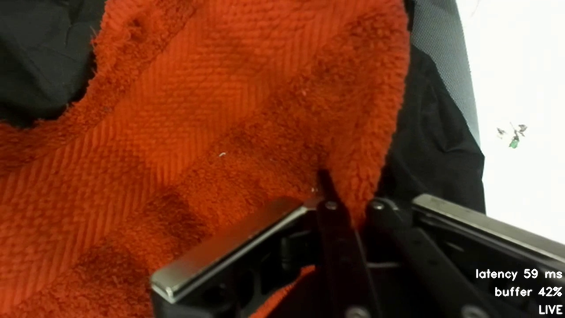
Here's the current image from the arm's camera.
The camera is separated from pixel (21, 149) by 0.170m.
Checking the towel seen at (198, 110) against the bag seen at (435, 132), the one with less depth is the towel.
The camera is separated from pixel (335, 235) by 0.101m.
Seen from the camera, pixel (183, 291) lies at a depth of 0.085m.
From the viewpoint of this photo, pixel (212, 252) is 0.100m away.
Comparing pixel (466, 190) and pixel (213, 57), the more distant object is pixel (466, 190).
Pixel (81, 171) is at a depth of 0.175m.
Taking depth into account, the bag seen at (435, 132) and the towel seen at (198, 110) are 0.176m apart.
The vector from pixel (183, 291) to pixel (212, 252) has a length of 0.016m.
